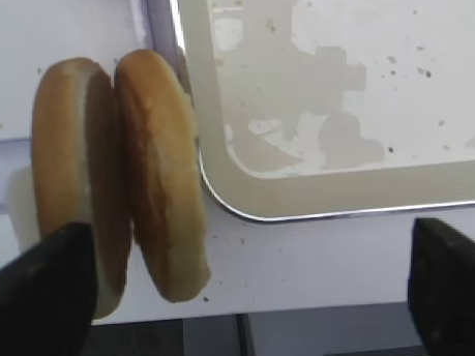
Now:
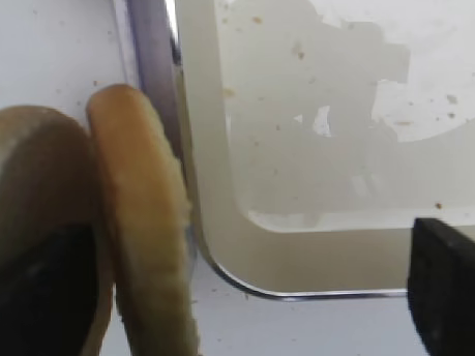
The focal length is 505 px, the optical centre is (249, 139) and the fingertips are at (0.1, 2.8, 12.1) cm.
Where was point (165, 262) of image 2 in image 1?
[185, 157]
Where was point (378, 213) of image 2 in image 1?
[342, 158]
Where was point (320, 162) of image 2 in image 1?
[293, 116]
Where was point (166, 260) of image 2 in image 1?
[185, 156]
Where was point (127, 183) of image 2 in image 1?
[154, 106]
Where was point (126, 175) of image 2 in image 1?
[153, 101]
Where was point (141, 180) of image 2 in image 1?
[164, 105]
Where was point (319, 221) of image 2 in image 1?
[294, 169]
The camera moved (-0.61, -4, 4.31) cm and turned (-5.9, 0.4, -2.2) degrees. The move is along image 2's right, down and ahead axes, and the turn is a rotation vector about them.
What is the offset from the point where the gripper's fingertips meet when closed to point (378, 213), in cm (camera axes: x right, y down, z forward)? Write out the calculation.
Match in image 1: (342, 158)
Lens distortion: small
Without the rotation = (342, 158) rotated by (5.9, -0.4, 2.2) degrees = (339, 109)
Parallax in y = 109 - 213 = -104 px
Pixels from centre = 109 - 139 = -30 px
Depth = (focal length · move down - pixels from centre · move ahead) / parallax = (505 · (-4) - (-30) · 4.31) / (-104) = (-2020 - (-129.3)) / (-104) = -1890.7 / (-104) = 18.2 cm
Right of the camera = (x - centre x) · depth / focal length = (378 - 249) · 18.2 / 505 = 4.6 cm
Down from the camera = (y - centre y) · depth / focal length = (213 - 139) · 18.2 / 505 = 2.7 cm
From the fingertips = (right, down, depth) - fingertips = (4.6, 2.7, 18.2) - (0.1, 2.8, 12.1) = (4.5, -0.1, 6.1) cm
Between the fingers? no
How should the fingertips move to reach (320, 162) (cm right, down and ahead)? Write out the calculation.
Match in image 1: (293, 116)
Lens distortion: small
Without the rotation = (293, 116) rotated by (5.9, -0.4, 2.2) degrees = (292, 65)
Parallax in y = 65 - 162 = -97 px
Pixels from centre = 65 - 139 = -74 px
Depth = (focal length · move down - pixels from centre · move ahead) / parallax = (505 · (-4) - (-74) · 4.31) / (-97) = (-2020 - (-318.94)) / (-97) = -1701.06 / (-97) = 17.5 cm
Right of the camera = (x - centre x) · depth / focal length = (320 - 249) · 17.5 / 505 = 2.5 cm
Down from the camera = (y - centre y) · depth / focal length = (162 - 139) · 17.5 / 505 = 0.8 cm
From the fingertips = (right, down, depth) - fingertips = (2.5, 0.8, 17.5) - (0.1, 2.8, 12.1) = (2.4, -2.0, 5.4) cm
Between the fingers? no
